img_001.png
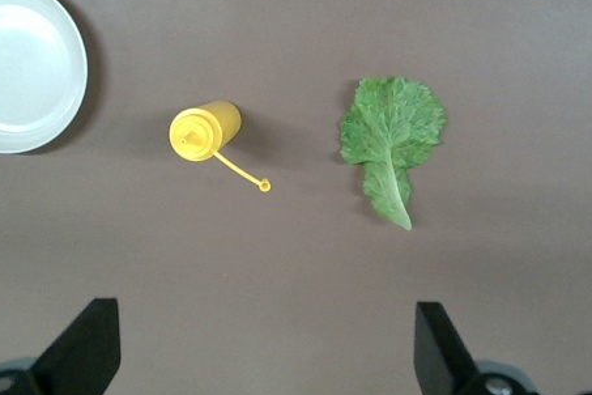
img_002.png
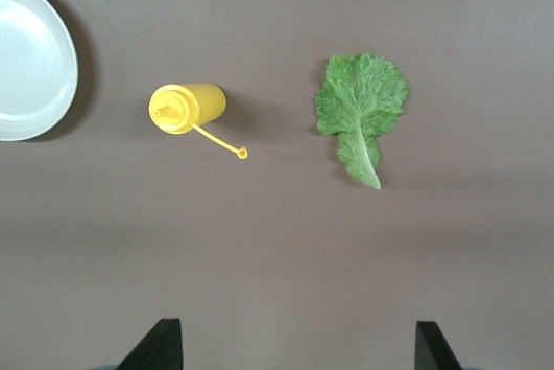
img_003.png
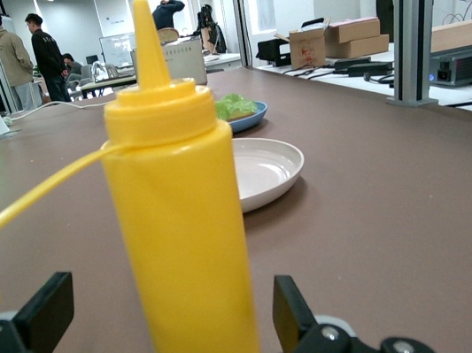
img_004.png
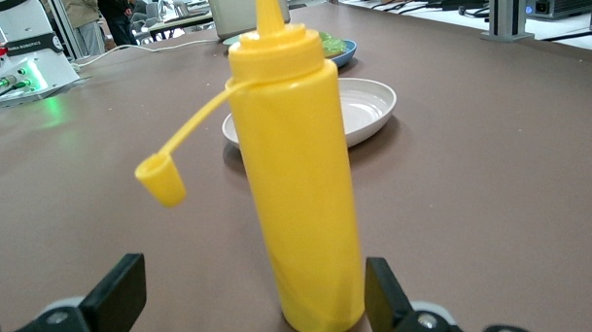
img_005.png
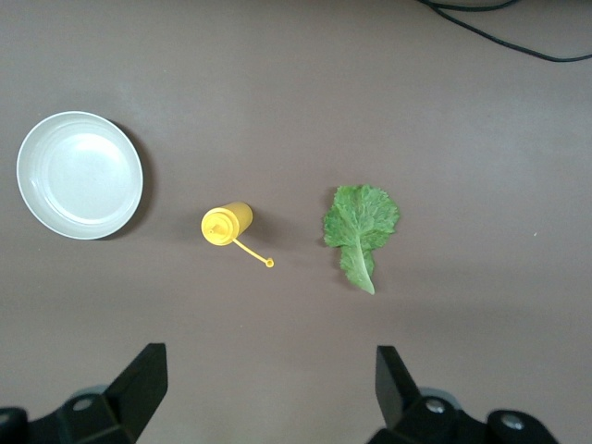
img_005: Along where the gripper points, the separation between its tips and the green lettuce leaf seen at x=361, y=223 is 404 millimetres.
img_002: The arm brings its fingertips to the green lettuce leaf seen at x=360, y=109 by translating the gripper 54 millimetres to the right, 113 millimetres up and 363 millimetres forward.
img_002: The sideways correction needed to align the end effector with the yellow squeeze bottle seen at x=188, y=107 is 120 millimetres to the left.
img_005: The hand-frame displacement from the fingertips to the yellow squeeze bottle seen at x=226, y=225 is 73 millimetres to the left, 26 millimetres up and 277 millimetres forward.
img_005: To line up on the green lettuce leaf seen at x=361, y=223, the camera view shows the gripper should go up.
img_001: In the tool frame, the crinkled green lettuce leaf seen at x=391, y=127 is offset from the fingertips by 112 millimetres to the right, 14 millimetres up and 410 millimetres forward.
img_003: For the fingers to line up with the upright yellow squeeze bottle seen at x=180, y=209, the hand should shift 4 millimetres to the right.
